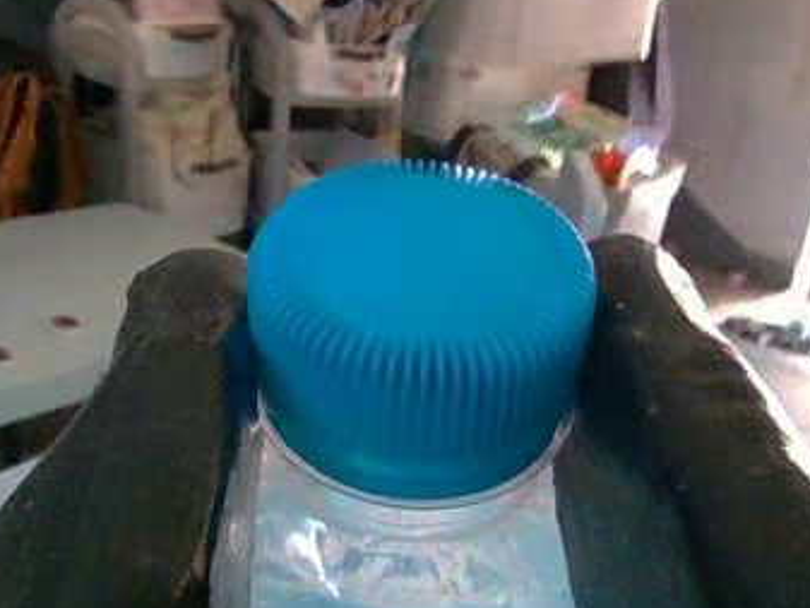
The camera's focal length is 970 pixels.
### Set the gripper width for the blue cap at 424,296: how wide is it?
Looks like 3 centimetres.

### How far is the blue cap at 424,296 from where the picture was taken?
Depth: 8 centimetres.

